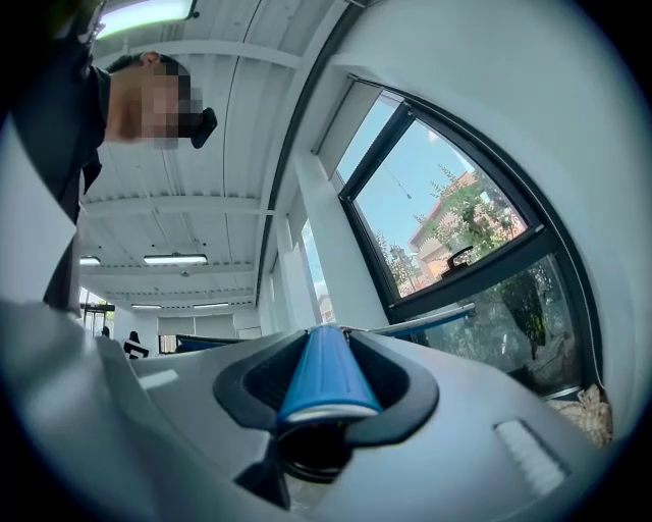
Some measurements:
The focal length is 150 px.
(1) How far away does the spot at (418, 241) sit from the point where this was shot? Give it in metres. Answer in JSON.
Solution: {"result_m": 0.73}
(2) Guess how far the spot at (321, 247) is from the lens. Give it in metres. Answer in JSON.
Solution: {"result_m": 0.80}
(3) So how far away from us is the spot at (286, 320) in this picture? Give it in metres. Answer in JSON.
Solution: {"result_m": 2.26}
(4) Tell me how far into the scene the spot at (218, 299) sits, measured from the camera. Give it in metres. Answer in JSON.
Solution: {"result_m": 3.39}
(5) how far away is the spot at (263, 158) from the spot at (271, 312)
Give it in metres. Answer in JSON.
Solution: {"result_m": 2.62}
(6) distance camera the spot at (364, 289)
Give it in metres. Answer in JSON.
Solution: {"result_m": 0.76}
